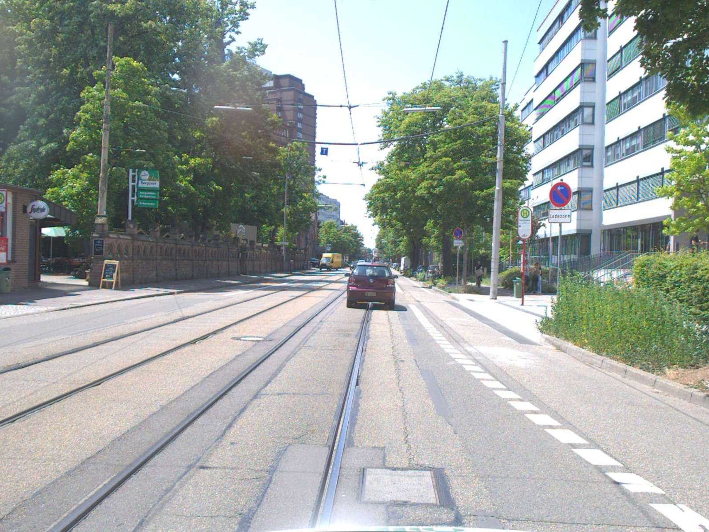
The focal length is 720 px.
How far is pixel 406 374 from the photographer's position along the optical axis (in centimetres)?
964

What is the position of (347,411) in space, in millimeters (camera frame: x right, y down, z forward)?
(-72, 1454, 7502)

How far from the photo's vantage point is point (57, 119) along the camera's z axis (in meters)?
41.0

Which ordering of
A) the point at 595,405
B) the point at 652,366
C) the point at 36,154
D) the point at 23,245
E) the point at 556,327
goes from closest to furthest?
1. the point at 595,405
2. the point at 652,366
3. the point at 556,327
4. the point at 23,245
5. the point at 36,154

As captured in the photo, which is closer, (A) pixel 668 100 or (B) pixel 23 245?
(A) pixel 668 100

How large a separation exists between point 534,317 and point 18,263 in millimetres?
17402

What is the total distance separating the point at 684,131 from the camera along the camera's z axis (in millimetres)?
23718

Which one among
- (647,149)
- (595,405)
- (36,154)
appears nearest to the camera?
(595,405)

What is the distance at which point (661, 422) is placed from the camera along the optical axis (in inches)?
290

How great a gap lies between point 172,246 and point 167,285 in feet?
15.0

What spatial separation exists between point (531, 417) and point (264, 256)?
6449 centimetres

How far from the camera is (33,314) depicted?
18.4 m

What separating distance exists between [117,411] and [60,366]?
3.16 metres

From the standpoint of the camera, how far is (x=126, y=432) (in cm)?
624

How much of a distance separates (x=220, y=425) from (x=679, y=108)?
9.91 m

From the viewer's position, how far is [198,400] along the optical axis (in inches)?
301

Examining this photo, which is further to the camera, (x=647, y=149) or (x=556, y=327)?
(x=647, y=149)

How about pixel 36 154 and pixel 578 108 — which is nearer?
pixel 36 154

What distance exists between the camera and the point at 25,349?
11393 millimetres

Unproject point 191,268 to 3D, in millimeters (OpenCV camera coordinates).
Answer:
(-9840, 175, 43436)

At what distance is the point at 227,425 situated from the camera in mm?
6601

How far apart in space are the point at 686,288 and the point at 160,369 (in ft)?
51.4

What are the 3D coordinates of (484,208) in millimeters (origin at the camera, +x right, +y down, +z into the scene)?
(7123, -3012, 39084)
